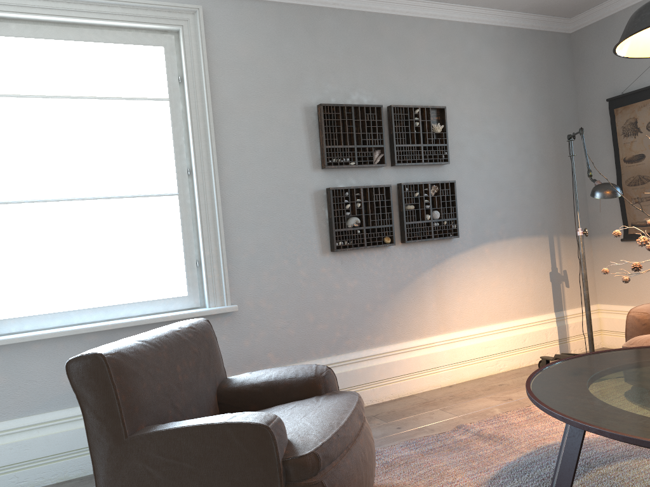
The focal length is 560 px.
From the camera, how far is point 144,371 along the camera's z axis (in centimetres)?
204

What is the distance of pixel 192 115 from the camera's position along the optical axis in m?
3.30

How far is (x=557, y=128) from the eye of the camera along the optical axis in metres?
4.63

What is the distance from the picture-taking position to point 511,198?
14.3 feet

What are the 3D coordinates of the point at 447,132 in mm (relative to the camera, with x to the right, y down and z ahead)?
(883, -775, 4048)

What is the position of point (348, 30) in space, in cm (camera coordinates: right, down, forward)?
(16, -142, 381)

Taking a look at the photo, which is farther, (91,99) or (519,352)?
(519,352)

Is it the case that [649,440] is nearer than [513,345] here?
Yes

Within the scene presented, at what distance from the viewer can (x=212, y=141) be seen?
3.32 meters

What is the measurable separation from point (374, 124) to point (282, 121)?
0.65 m

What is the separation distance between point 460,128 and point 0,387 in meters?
3.36

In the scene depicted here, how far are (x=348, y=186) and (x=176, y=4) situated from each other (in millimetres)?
1515

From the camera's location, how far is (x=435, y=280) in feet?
13.2

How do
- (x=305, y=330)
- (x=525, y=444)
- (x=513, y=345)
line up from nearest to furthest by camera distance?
(x=525, y=444), (x=305, y=330), (x=513, y=345)

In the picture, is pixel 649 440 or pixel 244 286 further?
pixel 244 286

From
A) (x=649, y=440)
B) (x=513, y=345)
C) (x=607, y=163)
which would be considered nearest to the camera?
(x=649, y=440)

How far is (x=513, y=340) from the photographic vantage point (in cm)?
426

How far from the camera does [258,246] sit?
3.46 metres

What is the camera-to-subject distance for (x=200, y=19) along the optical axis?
10.9ft

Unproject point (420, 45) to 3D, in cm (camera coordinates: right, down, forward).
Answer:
(69, -140, 407)

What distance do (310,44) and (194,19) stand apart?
76cm

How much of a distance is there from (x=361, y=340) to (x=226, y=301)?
976 millimetres

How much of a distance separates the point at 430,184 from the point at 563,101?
5.35 feet
